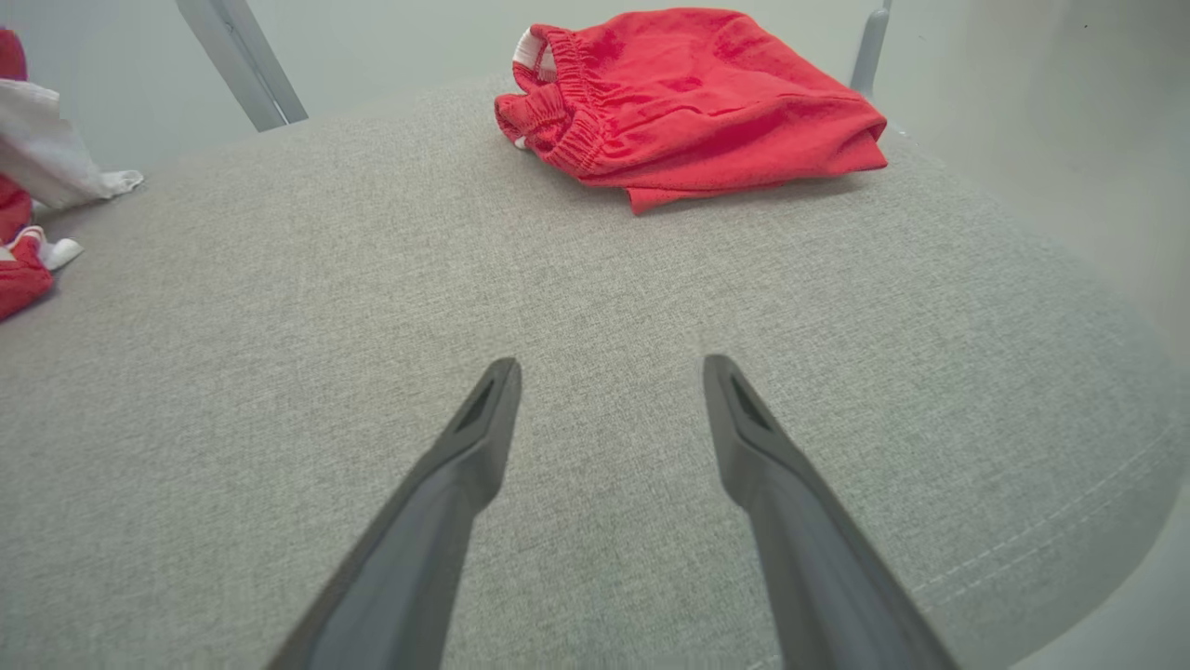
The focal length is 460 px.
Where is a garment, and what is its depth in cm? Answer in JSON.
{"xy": [675, 108], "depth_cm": 22.4}
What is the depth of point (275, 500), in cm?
15.8
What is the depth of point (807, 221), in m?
0.222
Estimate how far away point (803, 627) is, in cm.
6.2
